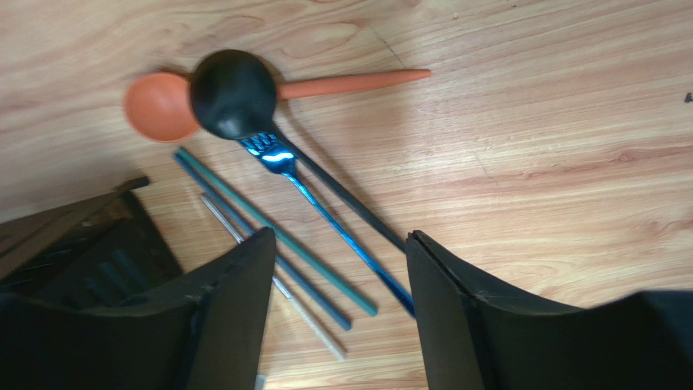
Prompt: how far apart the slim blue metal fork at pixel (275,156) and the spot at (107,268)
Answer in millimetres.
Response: The slim blue metal fork at pixel (275,156) and the spot at (107,268) sit about 123 millimetres from each other.

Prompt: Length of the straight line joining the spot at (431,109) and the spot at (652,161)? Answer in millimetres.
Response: The spot at (431,109) and the spot at (652,161) sit about 140 millimetres from each other.

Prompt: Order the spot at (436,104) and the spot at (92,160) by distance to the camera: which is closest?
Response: The spot at (436,104) and the spot at (92,160) differ in depth, and the closer of them is the spot at (436,104).

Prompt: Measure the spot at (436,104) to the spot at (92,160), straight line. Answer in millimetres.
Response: Straight-line distance, the spot at (436,104) to the spot at (92,160): 232 millimetres.

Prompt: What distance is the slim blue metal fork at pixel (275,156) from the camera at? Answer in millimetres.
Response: Relative to the camera, the slim blue metal fork at pixel (275,156) sits at a depth of 219 millimetres.

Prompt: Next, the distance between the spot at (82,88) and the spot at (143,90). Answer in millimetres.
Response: The actual distance between the spot at (82,88) and the spot at (143,90) is close to 50 millimetres.

